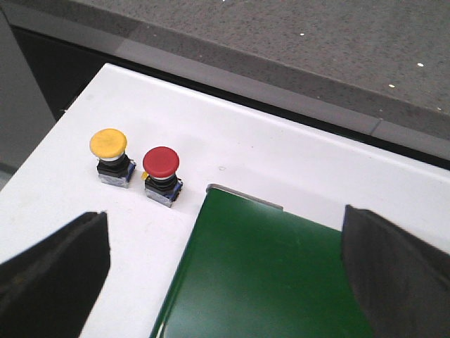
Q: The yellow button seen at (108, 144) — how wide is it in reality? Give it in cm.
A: 3.7
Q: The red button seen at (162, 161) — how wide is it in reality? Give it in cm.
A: 3.7
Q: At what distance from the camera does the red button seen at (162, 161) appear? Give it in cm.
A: 36.1
